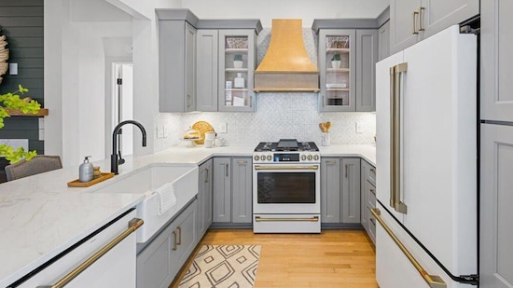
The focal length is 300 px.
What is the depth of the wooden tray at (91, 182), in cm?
182.1
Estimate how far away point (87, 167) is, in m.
1.855
